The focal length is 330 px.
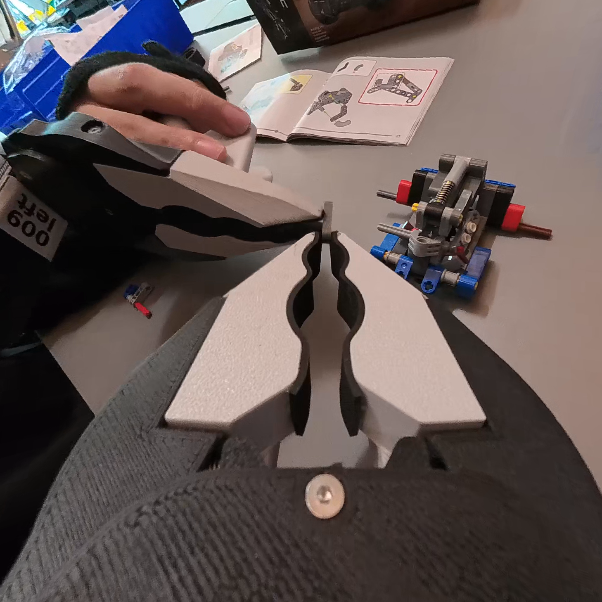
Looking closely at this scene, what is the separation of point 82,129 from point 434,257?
0.170 meters

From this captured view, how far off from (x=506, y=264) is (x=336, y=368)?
11.1 cm

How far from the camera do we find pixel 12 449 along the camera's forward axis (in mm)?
259

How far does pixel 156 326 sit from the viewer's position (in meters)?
0.296

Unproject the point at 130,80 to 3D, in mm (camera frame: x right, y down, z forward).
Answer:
(-80, -105, 153)

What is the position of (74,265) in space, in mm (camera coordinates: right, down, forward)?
(-218, -38, 339)

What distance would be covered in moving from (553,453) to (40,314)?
434 mm

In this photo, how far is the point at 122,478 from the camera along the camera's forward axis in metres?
0.061

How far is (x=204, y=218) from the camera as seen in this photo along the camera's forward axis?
0.573 ft

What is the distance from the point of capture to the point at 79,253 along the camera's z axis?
33.5cm

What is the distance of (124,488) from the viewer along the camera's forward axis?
6.0cm

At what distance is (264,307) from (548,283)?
0.151 m

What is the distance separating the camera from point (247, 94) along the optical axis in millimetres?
416

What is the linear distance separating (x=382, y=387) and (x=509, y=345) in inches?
4.73

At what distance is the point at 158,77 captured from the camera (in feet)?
0.504

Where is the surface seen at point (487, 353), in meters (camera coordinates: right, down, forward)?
(0.044, 0.012, 0.077)

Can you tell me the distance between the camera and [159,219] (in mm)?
178
